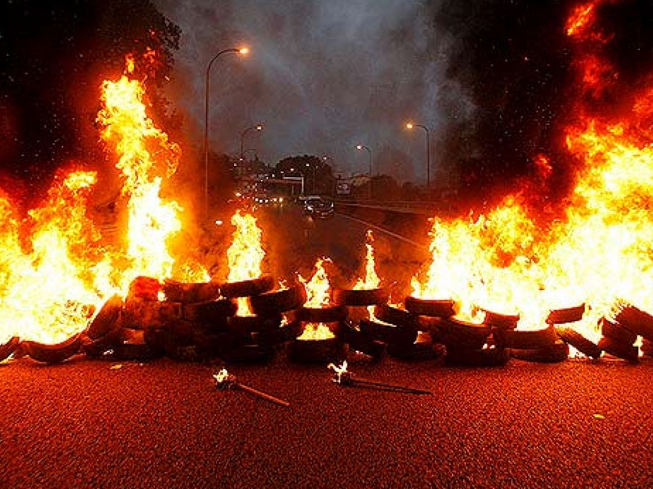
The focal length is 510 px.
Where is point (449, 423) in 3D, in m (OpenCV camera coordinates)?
(1.20, 1.74, 5.02)

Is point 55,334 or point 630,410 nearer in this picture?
point 630,410

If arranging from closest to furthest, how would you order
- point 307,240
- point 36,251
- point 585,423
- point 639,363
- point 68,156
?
point 585,423 → point 639,363 → point 36,251 → point 68,156 → point 307,240

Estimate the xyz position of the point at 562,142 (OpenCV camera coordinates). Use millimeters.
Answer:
(3928, -1702, 8558)

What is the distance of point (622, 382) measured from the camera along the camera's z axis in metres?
6.16

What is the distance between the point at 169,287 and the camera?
7.37m

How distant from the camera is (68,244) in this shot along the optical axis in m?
8.57

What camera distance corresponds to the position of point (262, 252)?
9667 mm

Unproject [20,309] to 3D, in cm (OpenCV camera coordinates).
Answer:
(-454, 96, 763)

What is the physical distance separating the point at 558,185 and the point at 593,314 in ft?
7.23

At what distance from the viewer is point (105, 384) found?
20.3ft

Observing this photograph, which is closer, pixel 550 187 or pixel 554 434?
pixel 554 434

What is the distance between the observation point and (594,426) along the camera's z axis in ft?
16.2

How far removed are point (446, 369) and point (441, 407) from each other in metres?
1.35

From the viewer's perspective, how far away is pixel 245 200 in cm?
7113

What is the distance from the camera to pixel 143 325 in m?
7.40

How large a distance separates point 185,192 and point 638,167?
32.3 m

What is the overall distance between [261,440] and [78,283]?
524 centimetres

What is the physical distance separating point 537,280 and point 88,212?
17.7m

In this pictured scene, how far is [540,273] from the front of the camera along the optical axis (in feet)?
26.7

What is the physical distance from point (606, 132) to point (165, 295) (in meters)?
7.18

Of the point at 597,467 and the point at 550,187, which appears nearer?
the point at 597,467

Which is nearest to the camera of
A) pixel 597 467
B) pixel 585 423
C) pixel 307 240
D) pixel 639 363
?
pixel 597 467
